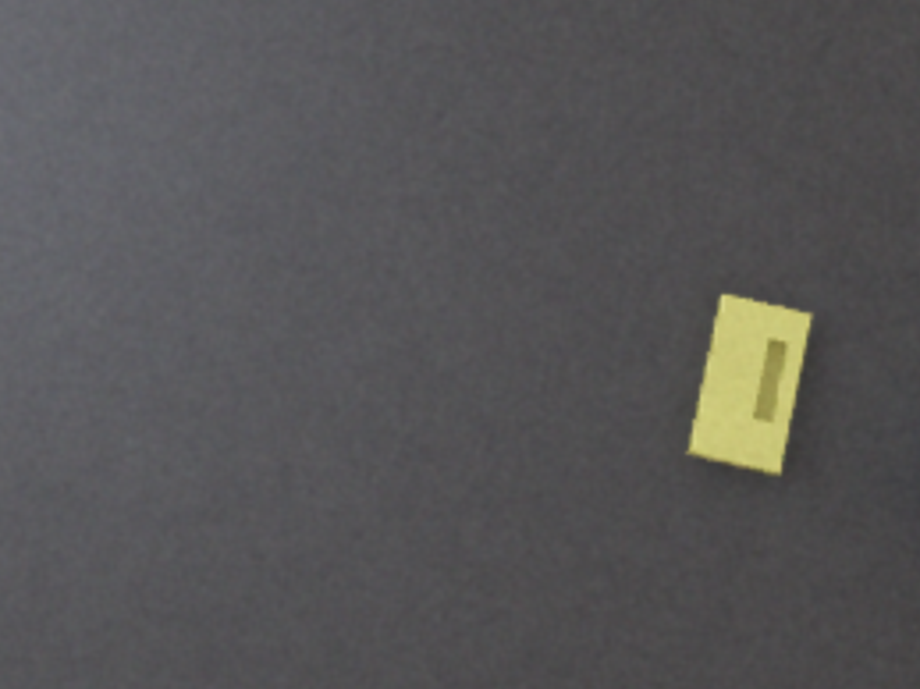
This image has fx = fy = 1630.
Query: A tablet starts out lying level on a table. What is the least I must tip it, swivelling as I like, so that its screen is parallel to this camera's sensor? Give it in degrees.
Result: 10°
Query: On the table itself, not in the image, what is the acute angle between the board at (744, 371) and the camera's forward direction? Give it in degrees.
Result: 10°
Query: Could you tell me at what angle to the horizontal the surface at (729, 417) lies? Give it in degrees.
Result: 0°
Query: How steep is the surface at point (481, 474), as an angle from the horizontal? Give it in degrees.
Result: 0°
